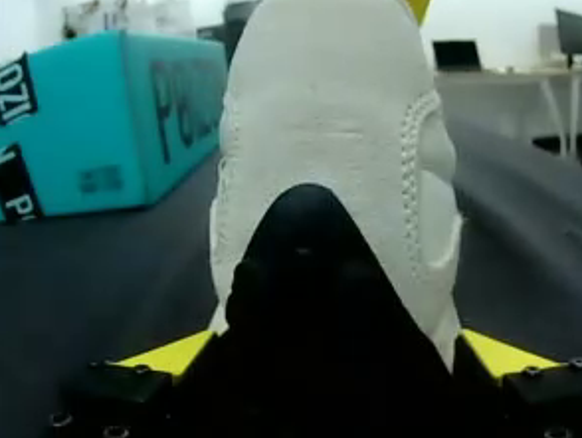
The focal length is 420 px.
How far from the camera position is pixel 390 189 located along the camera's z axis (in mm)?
89

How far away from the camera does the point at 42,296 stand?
219 millimetres

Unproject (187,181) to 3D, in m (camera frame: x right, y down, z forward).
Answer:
(-0.112, -0.039, 0.439)

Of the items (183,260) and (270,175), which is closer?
(270,175)

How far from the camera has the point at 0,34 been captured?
258.8cm

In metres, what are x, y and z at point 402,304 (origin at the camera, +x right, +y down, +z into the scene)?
(0.024, 0.019, 0.086)

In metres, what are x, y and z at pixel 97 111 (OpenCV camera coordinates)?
(-0.169, -0.088, 0.327)

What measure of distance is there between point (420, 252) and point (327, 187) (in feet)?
0.084

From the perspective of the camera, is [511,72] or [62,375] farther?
[511,72]

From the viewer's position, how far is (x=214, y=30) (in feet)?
8.817

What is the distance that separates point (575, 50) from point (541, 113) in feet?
2.096

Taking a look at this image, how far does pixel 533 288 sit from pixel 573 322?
0.030 m

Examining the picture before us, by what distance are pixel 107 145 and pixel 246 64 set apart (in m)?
0.282

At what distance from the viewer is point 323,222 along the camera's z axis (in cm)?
8.7

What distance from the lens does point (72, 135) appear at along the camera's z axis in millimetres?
334

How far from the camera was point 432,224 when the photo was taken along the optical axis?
0.312 ft

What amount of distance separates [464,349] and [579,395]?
3.7 centimetres

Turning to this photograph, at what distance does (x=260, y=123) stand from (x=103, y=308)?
159mm

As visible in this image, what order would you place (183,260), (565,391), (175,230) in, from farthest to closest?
(175,230) > (183,260) > (565,391)

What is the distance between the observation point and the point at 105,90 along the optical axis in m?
0.319

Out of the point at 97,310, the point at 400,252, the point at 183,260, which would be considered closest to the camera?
the point at 400,252

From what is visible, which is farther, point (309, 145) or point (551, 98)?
point (551, 98)

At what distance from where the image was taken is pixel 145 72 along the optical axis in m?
0.354
